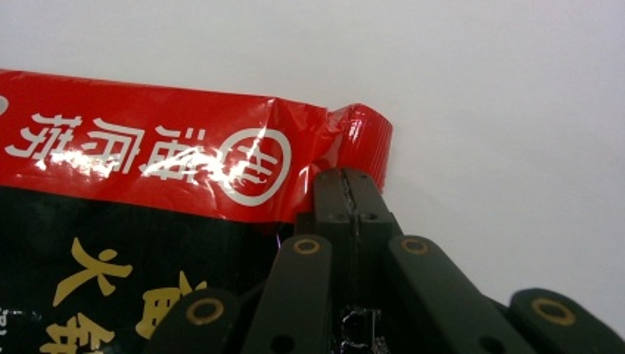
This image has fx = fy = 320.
Query: For the log: distance between the spot at (550, 283) and the spot at (124, 310) (mm)? Spell it out.
Result: one hundred fifty-two millimetres
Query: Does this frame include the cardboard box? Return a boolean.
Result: false
Query: Depth estimate for the packet at (146, 151), please. Answer in mm. Spell it out.
Result: ninety-five millimetres
Query: am i right that the spot at (441, 31) is further from camera than the spot at (581, 294)
Return a boolean.
Result: true
